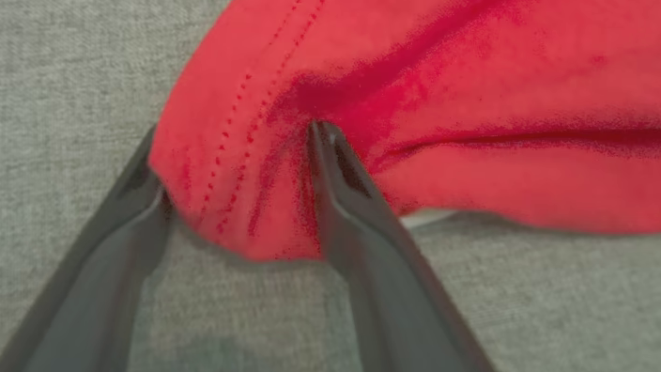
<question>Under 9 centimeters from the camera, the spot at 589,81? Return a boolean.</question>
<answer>false</answer>
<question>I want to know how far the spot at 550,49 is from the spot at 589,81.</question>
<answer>approx. 1.1 centimeters</answer>
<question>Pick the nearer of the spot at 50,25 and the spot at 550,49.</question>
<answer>the spot at 50,25</answer>
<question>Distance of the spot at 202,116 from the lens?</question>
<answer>approx. 8.7 centimeters</answer>
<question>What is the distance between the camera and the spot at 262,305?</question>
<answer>approx. 9.6 centimeters</answer>
